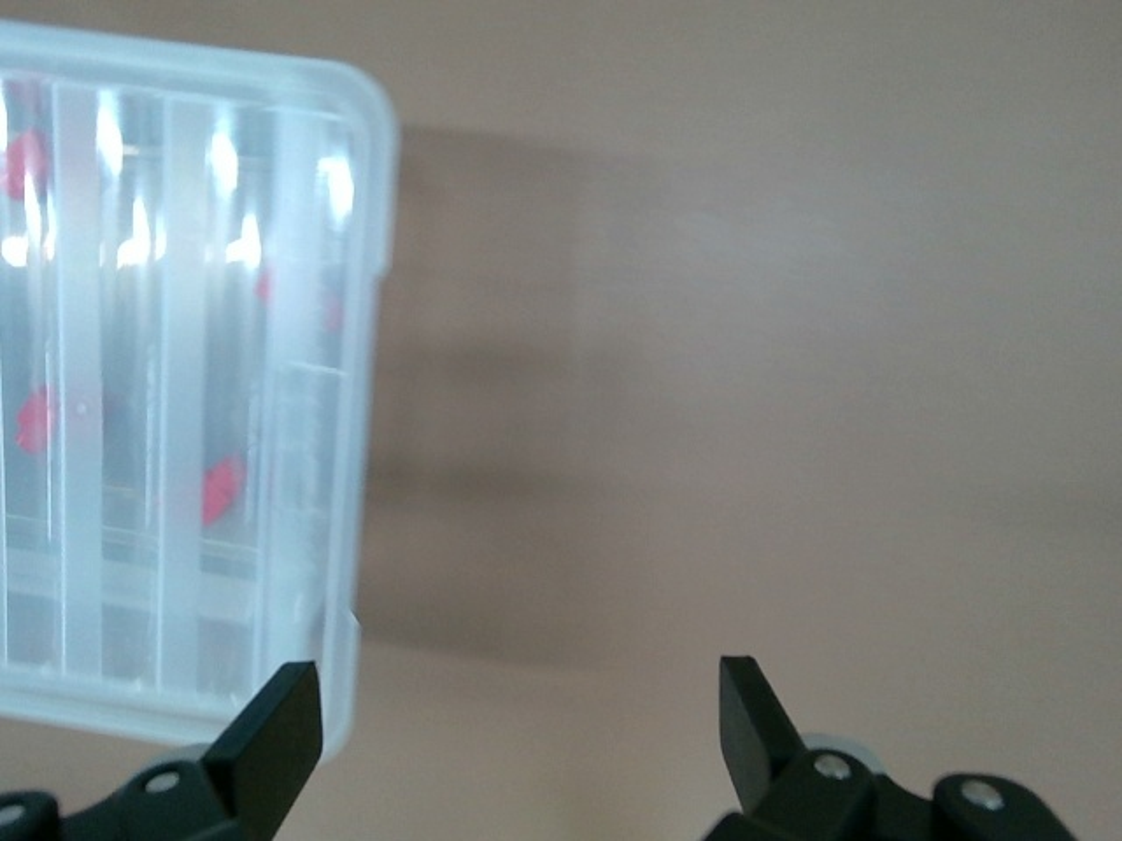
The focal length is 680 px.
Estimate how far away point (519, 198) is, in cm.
51.1
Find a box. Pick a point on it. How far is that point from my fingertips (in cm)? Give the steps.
Where the fingertips would meet: at (520, 670), depth ≈ 16.4 cm
Box: at (360, 351), depth ≈ 35.0 cm
Ahead = object depth - fingertip depth = 35.0 - 16.4 = 18.6 cm
Right of the fingertips ≈ -9.5 cm
Down from the fingertips ≈ -9.7 cm
Straight-line distance = √(ahead² + right² + down²) = √(18.6² + (-9.5)² + (-9.7)²) = 23.0 cm
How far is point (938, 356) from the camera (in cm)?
50.9
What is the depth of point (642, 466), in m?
0.54
